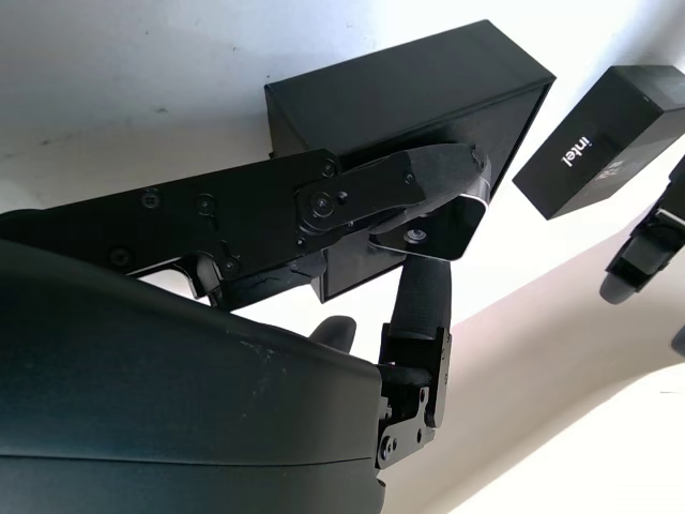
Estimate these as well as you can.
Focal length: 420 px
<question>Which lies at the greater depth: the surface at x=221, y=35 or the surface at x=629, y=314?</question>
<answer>surface at x=629, y=314</answer>
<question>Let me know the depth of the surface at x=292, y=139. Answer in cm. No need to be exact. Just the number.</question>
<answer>12</answer>
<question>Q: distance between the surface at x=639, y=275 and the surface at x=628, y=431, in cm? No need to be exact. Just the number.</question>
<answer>57</answer>
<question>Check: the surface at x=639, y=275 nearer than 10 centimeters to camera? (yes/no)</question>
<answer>No.</answer>
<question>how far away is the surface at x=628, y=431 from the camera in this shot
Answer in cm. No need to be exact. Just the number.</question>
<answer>68</answer>
